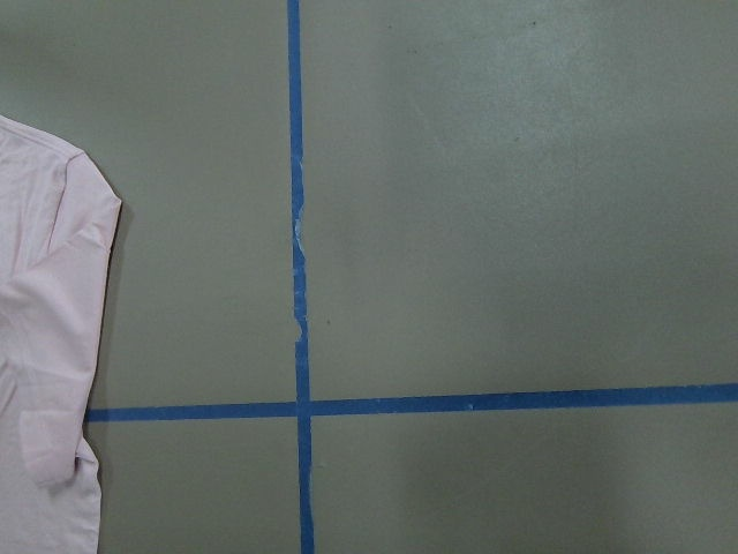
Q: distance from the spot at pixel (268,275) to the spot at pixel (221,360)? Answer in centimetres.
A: ~7.0 centimetres
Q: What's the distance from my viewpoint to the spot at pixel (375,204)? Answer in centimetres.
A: Approximately 36.8 centimetres.
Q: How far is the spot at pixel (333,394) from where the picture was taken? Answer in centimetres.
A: 35.8 centimetres from the camera.
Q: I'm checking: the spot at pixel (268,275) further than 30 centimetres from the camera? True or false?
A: true
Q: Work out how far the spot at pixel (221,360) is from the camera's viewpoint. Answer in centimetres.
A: Roughly 38.6 centimetres.
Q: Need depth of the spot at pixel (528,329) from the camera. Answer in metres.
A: That's 0.327 metres.
